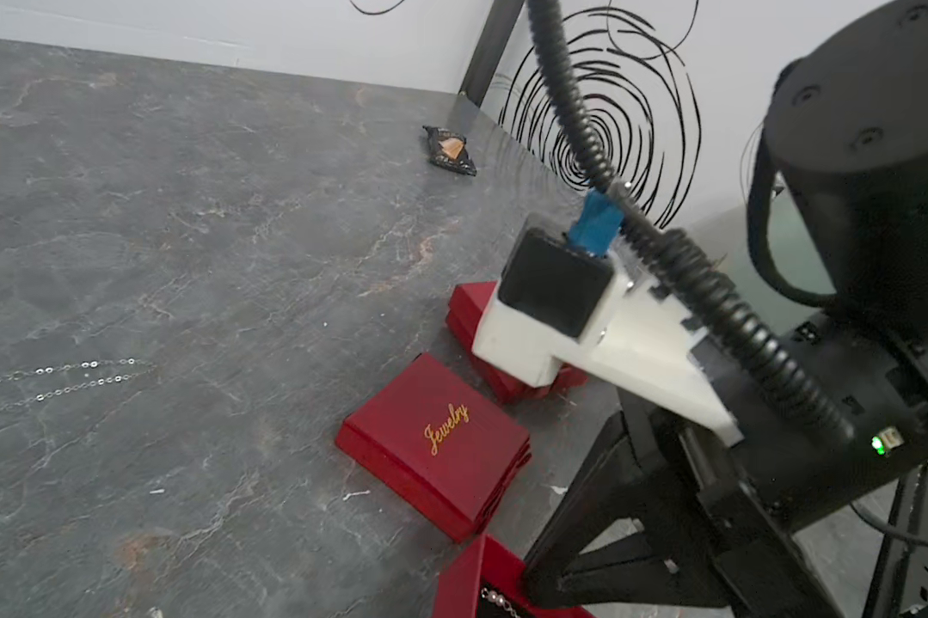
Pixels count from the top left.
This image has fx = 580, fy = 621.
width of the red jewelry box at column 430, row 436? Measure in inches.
3.4 in

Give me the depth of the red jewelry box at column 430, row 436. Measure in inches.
12.6 in

